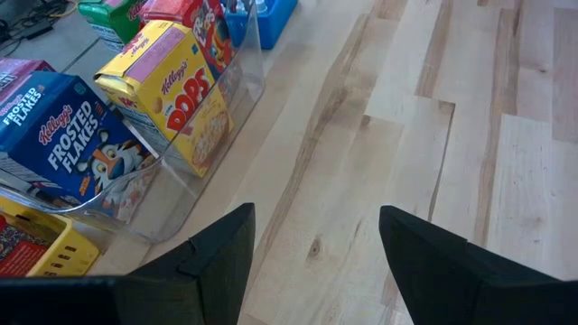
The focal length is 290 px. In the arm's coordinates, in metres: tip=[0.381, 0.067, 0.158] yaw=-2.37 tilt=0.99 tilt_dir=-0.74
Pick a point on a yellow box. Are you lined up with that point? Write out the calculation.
Yellow box: at (155, 80)
Going straight down, the gripper lands at: (322, 301)
Offset right in the image ≈ -0.110 m
Offset up in the image ≈ 0.121 m
Image right, in the arm's axes = (cos(yaw), sin(yaw)) = (cos(-2.37), sin(-2.37)) = (-0.717, -0.697)
Image up, in the arm's axes = (-sin(yaw), cos(yaw)) = (0.697, -0.717)
Move = offset right × image right + offset up × image up = -0.110 × (-0.717, -0.697) + 0.121 × (0.697, -0.717) = (0.163, -0.010) m
Target = tip + move = (0.381, 0.067) + (0.163, -0.010) = (0.544, 0.057) m
Distance to move = √(0.163² + (-0.010)²) = 0.163 m
Lined up (within 0.02 m)? 0.163 ≥ 0.02, so no
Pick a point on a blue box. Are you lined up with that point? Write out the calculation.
Blue box: at (70, 148)
Going straight down, the gripper lands at: (322, 301)
Offset right in the image ≈ -0.179 m
Offset up in the image ≈ 0.086 m
Image right, in the arm's axes = (cos(yaw), sin(yaw)) = (cos(-2.37), sin(-2.37)) = (-0.717, -0.697)
Image up, in the arm's axes = (-sin(yaw), cos(yaw)) = (0.697, -0.717)
Move = offset right × image right + offset up × image up = -0.179 × (-0.717, -0.697) + 0.086 × (0.697, -0.717) = (0.188, 0.063) m
Target = tip + move = (0.381, 0.067) + (0.188, 0.063) = (0.569, 0.130) m
Distance to move = √(0.188² + 0.063²) = 0.198 m
Lined up (within 0.02 m)? 0.198 ≥ 0.02, so no
